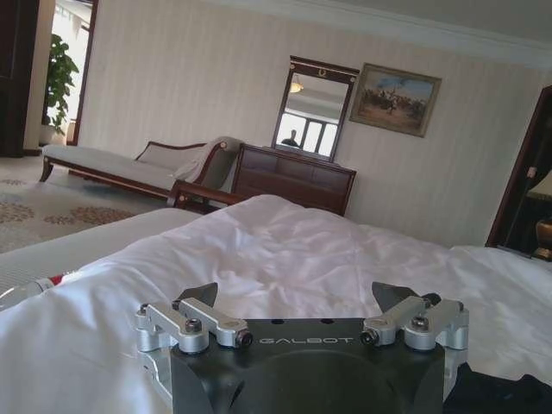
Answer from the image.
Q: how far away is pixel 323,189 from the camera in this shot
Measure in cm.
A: 318.2cm, roughly.
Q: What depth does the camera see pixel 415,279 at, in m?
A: It's about 0.939m away.
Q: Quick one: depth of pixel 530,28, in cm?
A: 296.7cm.
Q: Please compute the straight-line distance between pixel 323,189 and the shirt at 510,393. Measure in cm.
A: Approximately 278.4cm.
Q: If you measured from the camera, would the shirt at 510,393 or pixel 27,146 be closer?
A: The shirt at 510,393.
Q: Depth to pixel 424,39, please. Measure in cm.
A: About 331.9cm from the camera.
